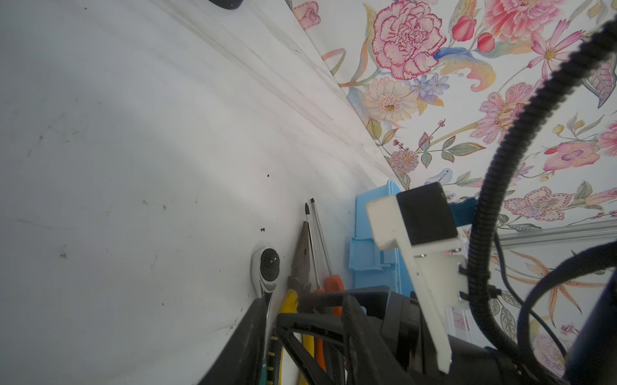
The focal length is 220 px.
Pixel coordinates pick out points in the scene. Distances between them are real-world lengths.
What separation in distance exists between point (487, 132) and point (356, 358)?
0.68 m

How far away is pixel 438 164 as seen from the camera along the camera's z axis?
65.1 centimetres

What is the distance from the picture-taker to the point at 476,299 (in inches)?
4.95

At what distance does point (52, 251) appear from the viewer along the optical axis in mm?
121

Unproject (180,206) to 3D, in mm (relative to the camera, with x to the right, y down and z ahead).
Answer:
(-103, 15, 179)

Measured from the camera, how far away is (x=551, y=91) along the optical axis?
86 mm

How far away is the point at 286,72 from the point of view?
359 millimetres

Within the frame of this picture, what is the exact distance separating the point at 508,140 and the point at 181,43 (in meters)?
0.28

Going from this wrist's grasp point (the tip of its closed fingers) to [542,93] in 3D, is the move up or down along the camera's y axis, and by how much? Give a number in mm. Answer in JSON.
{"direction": "up", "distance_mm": 87}

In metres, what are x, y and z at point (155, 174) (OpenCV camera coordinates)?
(-0.119, -0.009, 0.171)

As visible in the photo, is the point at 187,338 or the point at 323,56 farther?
the point at 323,56

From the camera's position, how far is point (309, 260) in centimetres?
25.7

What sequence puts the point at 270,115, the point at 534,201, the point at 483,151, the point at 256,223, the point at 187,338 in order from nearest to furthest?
the point at 187,338 < the point at 256,223 < the point at 270,115 < the point at 483,151 < the point at 534,201

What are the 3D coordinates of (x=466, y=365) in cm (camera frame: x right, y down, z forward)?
(8.7, 9.1, 11.8)

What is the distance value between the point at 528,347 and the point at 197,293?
212 millimetres

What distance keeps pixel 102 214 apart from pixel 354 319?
0.543ft

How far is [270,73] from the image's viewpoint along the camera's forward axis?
0.33m

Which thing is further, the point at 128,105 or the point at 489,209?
the point at 128,105

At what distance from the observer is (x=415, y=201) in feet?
0.42

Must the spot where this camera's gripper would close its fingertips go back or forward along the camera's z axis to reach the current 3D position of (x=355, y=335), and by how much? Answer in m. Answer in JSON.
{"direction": "back", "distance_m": 0.021}

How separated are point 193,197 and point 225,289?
0.259 feet

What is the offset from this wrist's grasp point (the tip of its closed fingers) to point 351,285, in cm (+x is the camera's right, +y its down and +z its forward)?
(7.1, 8.9, 23.4)

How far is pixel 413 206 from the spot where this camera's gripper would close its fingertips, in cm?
8.4

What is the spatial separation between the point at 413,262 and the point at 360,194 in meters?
0.29

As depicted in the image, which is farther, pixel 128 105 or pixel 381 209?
pixel 128 105

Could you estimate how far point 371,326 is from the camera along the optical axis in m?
0.07

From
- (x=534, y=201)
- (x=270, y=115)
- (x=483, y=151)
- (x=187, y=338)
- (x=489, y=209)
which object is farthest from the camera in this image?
(x=534, y=201)
